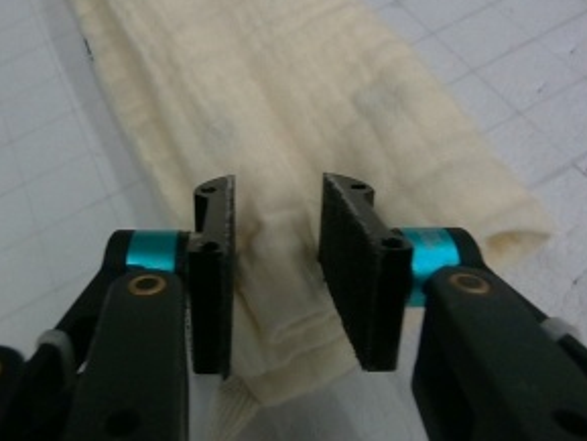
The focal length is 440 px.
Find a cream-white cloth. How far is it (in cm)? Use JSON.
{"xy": [267, 90], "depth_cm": 14.4}
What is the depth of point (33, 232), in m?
0.133
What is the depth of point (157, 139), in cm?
13.6
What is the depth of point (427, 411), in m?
0.066
